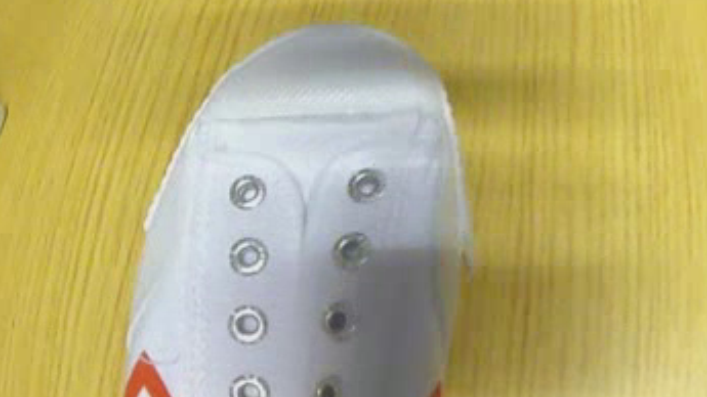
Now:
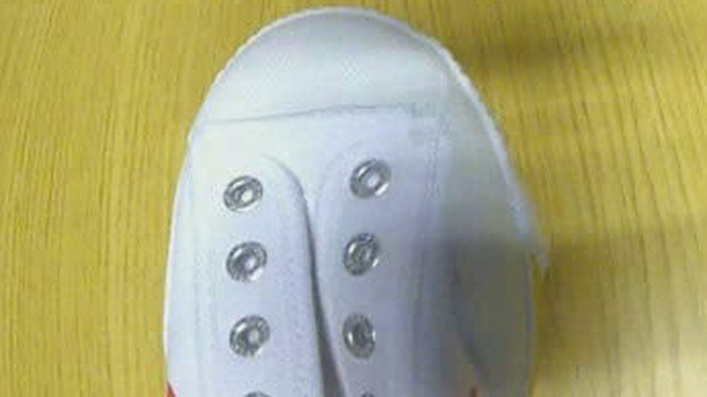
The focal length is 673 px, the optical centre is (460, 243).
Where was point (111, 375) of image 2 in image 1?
out of view
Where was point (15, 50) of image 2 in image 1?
[603, 18]
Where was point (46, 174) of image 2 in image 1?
out of view
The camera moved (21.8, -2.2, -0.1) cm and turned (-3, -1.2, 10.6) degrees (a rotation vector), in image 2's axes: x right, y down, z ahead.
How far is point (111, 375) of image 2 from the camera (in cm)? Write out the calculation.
Match in image 1: out of view, so can't triangulate
Depth ≈ 17.1 cm
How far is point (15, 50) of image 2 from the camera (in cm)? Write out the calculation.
Match in image 1: (603, 18)
Lens distortion: too large to triangulate
Depth ≈ 22.0 cm
